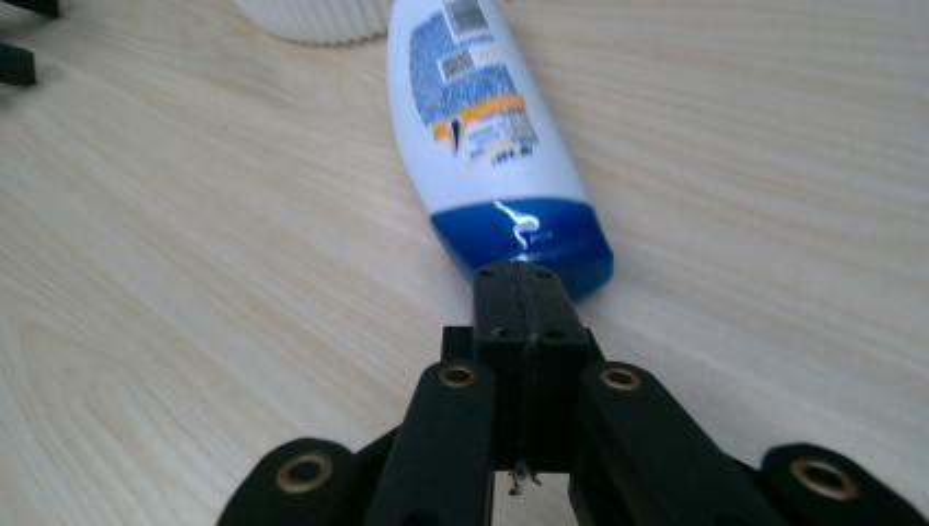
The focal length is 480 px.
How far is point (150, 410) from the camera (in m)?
0.17
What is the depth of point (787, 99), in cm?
19.2
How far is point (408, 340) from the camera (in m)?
0.17
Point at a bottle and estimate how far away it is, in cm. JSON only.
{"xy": [491, 169], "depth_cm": 15.5}
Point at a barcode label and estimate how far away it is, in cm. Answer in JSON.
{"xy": [463, 25], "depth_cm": 18.9}
